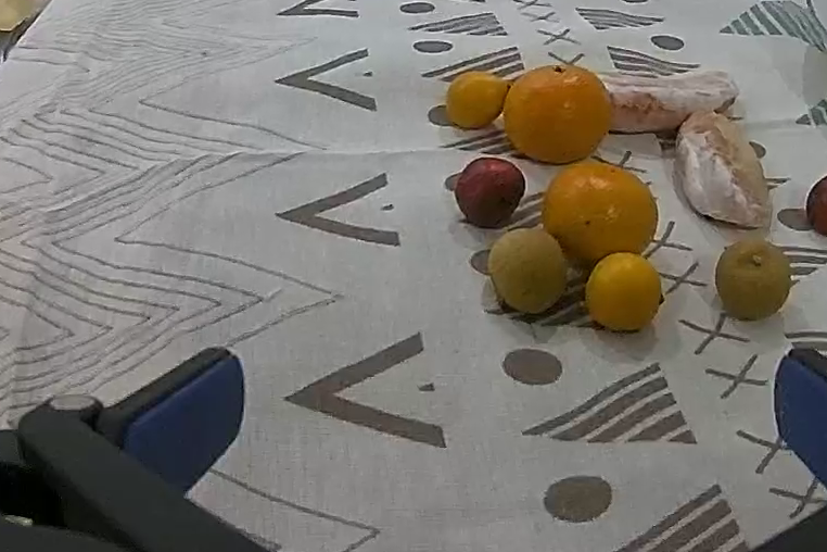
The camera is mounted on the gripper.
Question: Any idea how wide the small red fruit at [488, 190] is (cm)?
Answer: 2.4 centimetres

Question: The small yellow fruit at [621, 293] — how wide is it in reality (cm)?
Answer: 2.4 centimetres

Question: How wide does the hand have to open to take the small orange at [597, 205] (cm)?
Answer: 3.8 centimetres

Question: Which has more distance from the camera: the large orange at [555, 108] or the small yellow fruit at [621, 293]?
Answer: the large orange

